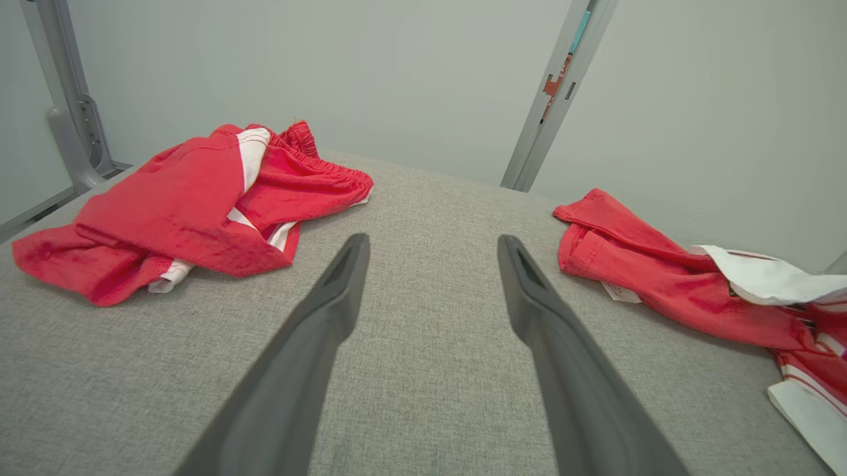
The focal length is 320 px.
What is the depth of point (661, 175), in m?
0.73
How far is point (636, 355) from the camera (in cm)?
23.8
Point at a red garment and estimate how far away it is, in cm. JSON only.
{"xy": [210, 207], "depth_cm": 21.1}
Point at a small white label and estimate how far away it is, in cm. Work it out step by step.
Position in the image: (622, 295)
Edge pixels: (605, 290), (641, 300)
Size in pixels = √((641 - 605)² + (300 - 290)²) = 37 px
Real size ≈ 3.4 cm
Distance from the camera = focal length · real size / size in pixels = 320 · 3.4 / 37 = 29.4 cm
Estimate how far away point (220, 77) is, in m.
0.66
